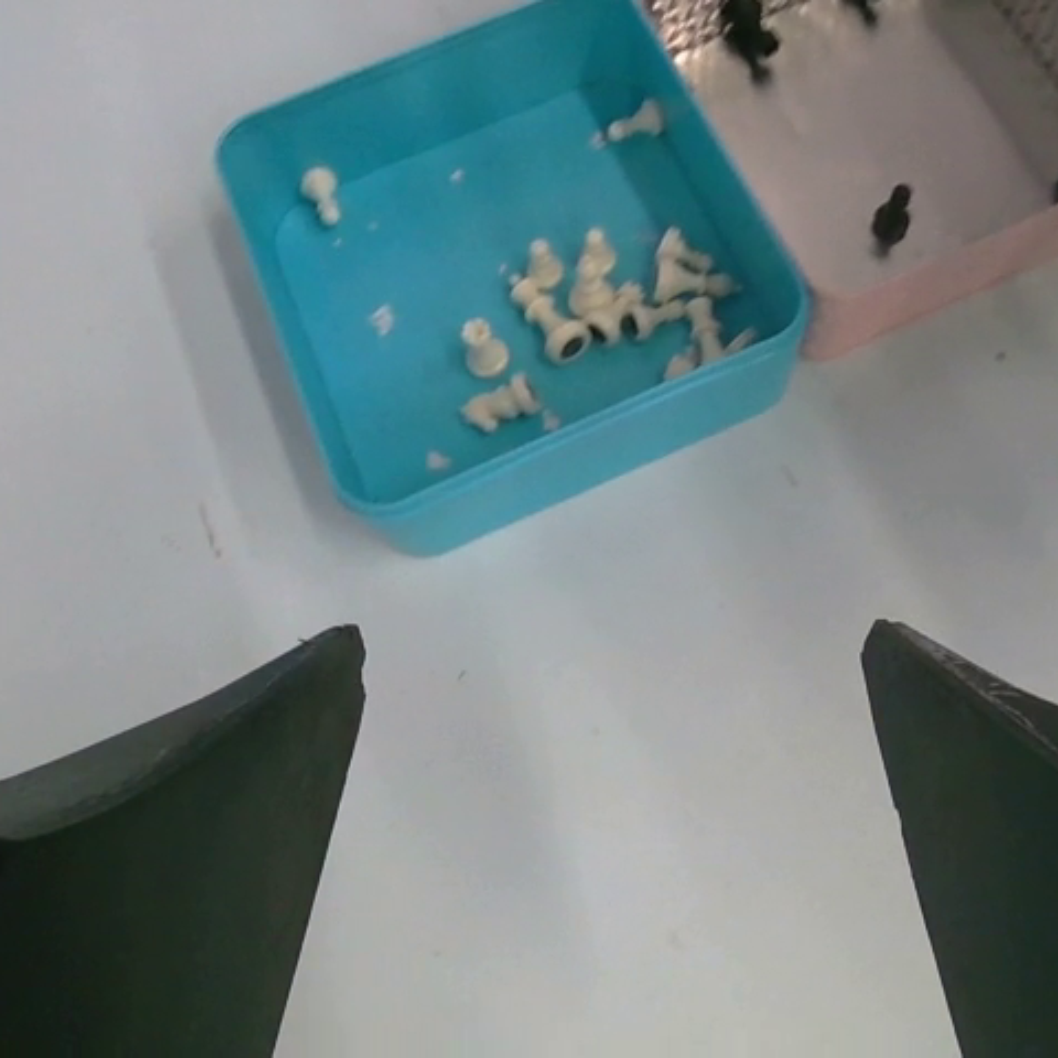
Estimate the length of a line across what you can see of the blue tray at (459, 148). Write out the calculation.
Physical size: about 19.3 cm
Opposite edges: (432, 45), (605, 477)
Size in pixels = sqrt((605 - 432)^2 + (477 - 45)^2) = 465 px
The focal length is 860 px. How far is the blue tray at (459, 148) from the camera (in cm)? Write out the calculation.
Distance from the camera = focal length * physical size / size in pixels = 860 * 19.3 / 465 = 35.7 cm
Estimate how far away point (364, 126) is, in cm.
37.0
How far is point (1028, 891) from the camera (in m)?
0.092
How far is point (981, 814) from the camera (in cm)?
10.3
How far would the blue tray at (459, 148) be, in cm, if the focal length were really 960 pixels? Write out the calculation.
Distance from the camera = focal length * physical size / size in pixels = 960 * 19.3 / 465 = 39.8 cm
